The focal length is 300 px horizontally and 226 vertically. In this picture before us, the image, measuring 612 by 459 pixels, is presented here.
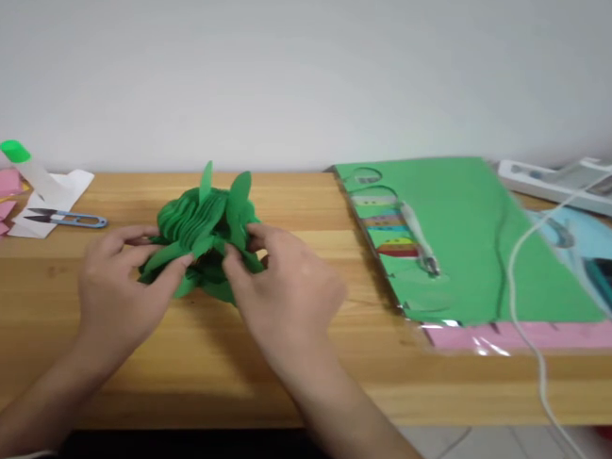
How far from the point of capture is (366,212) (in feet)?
1.525

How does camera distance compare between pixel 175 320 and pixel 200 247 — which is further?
pixel 175 320

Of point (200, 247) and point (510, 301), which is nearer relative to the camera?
point (200, 247)

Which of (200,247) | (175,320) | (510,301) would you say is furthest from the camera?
(510,301)

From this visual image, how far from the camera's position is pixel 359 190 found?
491mm

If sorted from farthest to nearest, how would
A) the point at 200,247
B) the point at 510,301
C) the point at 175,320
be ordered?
1. the point at 510,301
2. the point at 175,320
3. the point at 200,247

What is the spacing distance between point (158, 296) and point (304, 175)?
1.198ft

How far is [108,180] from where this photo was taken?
371 mm

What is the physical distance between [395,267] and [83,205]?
1.346ft

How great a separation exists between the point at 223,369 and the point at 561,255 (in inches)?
17.20

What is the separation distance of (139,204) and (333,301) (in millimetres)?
291

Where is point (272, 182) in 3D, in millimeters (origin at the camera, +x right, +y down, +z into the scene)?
(-49, -97, 478)

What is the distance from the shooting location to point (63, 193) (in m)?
0.317

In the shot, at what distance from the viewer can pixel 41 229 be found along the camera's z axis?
11.93 inches

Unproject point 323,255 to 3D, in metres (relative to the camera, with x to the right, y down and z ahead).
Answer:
(0.018, 0.043, 0.427)

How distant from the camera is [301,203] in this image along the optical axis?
466 mm

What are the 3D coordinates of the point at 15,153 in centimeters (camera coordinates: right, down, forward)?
(-30.4, -10.5, 23.0)

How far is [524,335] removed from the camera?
0.402 m

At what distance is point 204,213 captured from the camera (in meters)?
0.225

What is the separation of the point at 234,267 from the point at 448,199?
14.47 inches

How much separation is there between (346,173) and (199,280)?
32.4 centimetres

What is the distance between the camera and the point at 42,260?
289mm

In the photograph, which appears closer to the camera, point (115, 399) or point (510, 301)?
point (115, 399)
